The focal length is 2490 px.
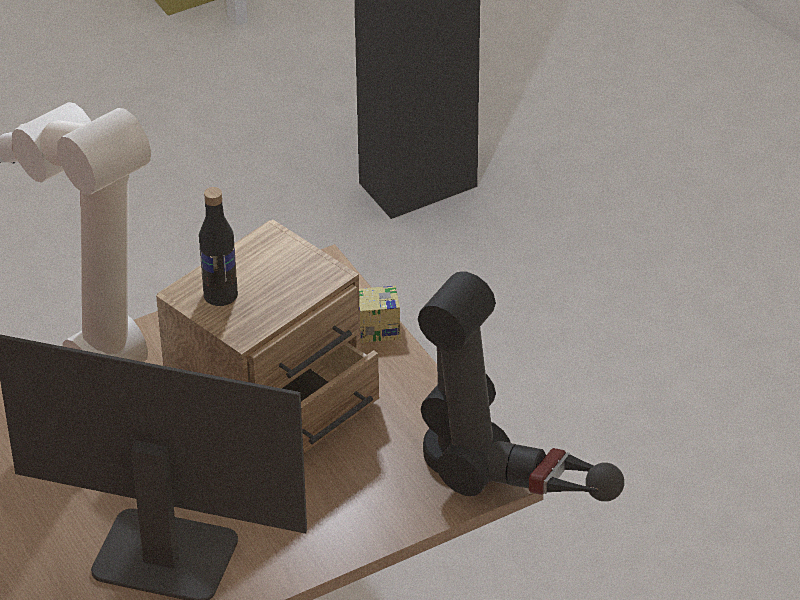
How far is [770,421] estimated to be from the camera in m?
5.65

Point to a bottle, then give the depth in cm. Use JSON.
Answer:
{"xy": [217, 252], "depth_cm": 424.0}

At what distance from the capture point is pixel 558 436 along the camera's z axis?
562.2 centimetres

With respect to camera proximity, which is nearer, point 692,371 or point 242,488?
point 242,488

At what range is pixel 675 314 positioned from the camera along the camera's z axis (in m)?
5.92

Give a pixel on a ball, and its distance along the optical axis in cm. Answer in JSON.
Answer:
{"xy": [605, 481], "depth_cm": 421.8}

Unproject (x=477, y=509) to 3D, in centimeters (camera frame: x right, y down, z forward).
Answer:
(13.5, 36.4, 432.1)

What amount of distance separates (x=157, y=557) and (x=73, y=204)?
219.0 centimetres

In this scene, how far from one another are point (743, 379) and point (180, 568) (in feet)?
6.41

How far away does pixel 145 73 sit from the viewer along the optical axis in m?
6.65

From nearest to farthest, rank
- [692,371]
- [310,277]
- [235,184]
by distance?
[310,277] → [692,371] → [235,184]

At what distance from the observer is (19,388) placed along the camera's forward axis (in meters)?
4.06

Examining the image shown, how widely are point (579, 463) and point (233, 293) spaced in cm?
66.8

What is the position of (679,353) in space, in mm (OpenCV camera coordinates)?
(655, 125, 5822)

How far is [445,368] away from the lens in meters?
4.22

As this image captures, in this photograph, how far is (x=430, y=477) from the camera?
4380mm

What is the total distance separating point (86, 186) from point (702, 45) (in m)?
3.06

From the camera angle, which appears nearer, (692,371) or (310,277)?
(310,277)

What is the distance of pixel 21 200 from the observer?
626.1cm
